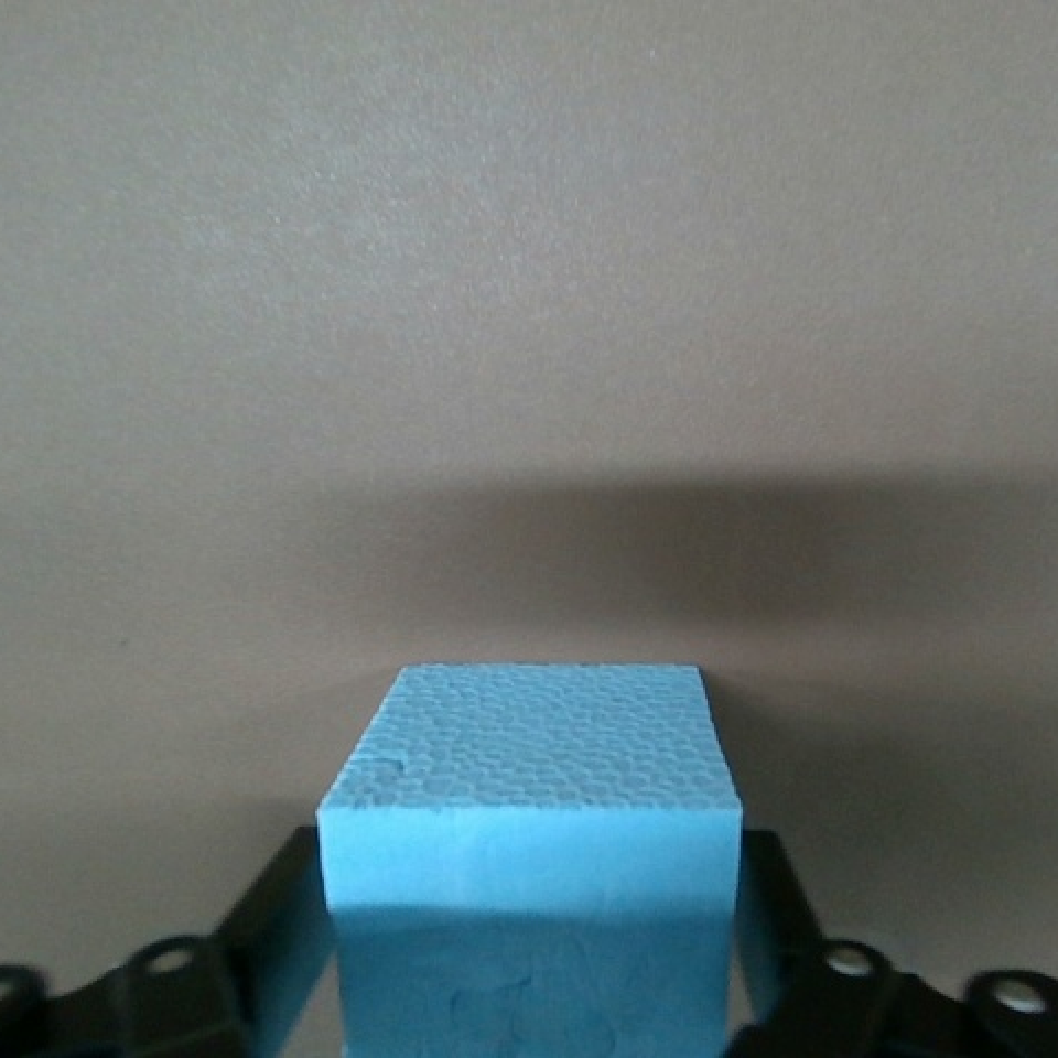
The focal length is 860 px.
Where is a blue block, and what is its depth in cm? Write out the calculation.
Location: (532, 821)
Opposite edges: (322, 860), (737, 860)
Size in the image = 737 - 322 = 415 px
Physical size ≈ 5.9 cm
Distance = focal length · physical size / size in the image = 860 · 5.9 / 415 = 12.2 cm
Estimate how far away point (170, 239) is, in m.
0.15
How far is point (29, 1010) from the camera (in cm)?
10.2
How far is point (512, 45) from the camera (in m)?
0.15
